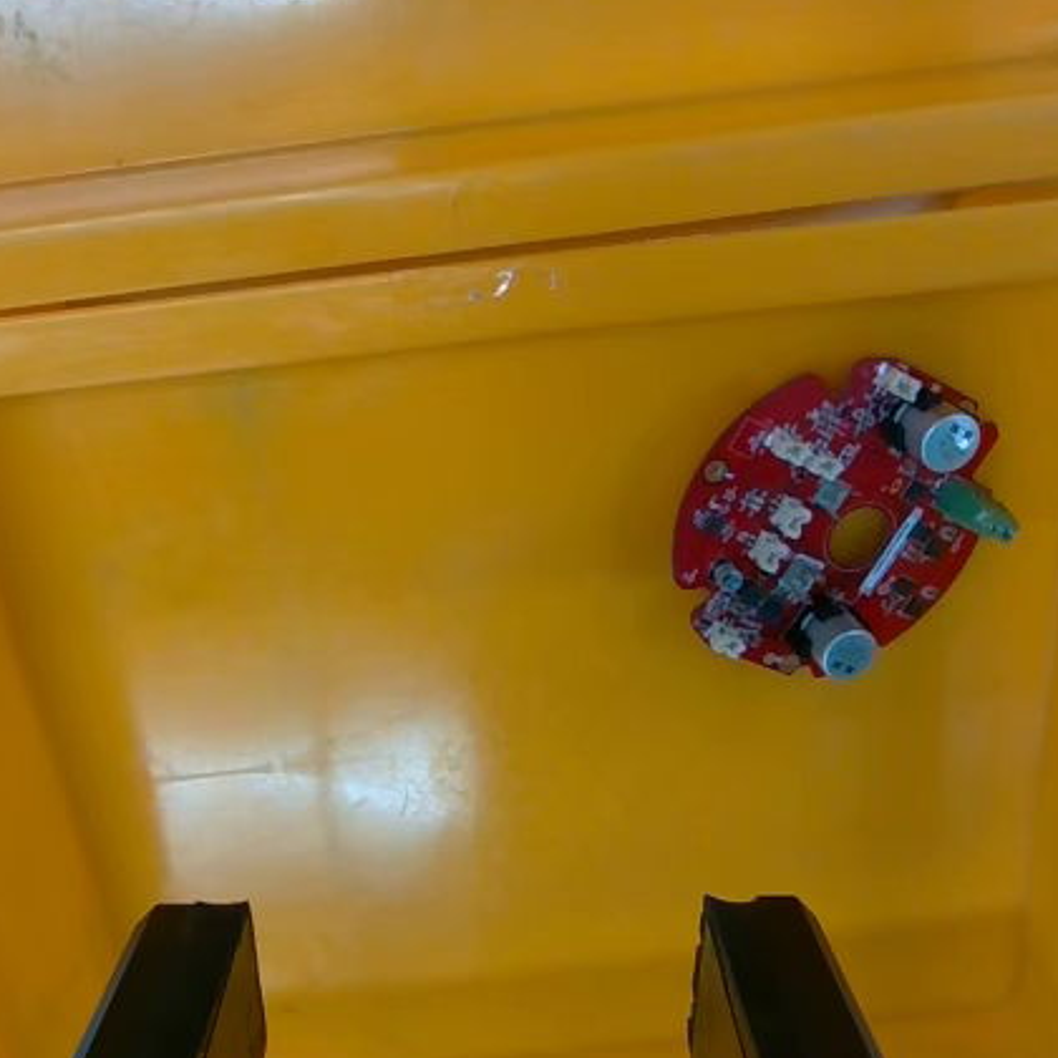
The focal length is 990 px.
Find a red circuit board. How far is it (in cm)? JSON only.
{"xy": [774, 535], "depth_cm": 26.0}
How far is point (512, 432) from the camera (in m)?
0.26
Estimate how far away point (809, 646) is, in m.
0.27
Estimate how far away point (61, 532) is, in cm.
26.6
